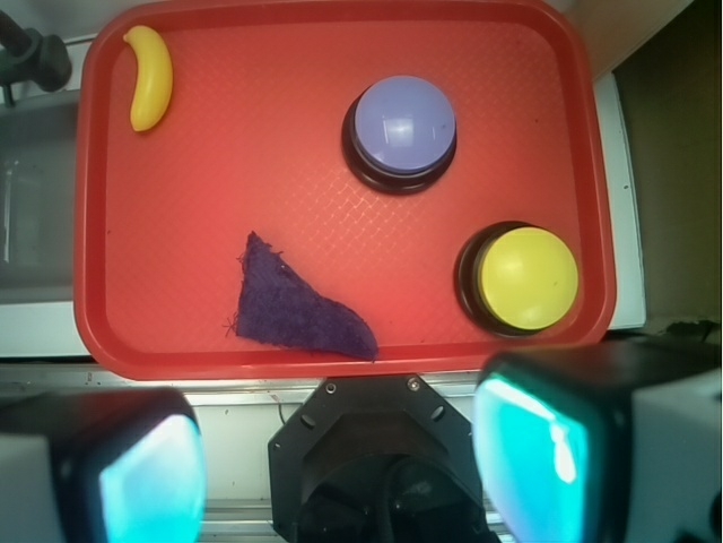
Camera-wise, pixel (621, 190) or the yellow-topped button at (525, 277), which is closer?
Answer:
the yellow-topped button at (525, 277)
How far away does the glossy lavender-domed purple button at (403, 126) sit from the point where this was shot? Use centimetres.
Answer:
approx. 26.2 centimetres
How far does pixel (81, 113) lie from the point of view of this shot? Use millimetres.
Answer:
approx. 273 millimetres
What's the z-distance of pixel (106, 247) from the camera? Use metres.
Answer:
approx. 0.273 metres
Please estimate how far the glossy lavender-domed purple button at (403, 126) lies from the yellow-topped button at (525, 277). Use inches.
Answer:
approx. 5.3 inches
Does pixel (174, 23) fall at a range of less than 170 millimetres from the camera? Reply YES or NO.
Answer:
NO
